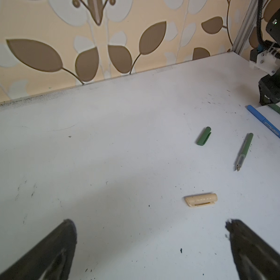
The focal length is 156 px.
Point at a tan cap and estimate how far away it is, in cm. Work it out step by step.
Location: (200, 199)
Edge pixels: (185, 202), (217, 198)
Apparent size = sqrt((217 - 185)**2 + (202 - 198)**2) = 32 px
Real size ~ 5.9 cm
Distance from the camera = focal length * real size / apparent size = 156 * 5.9 / 32 = 28.8 cm
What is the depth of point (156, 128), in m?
0.389
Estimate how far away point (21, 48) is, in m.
0.375
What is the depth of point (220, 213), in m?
0.280
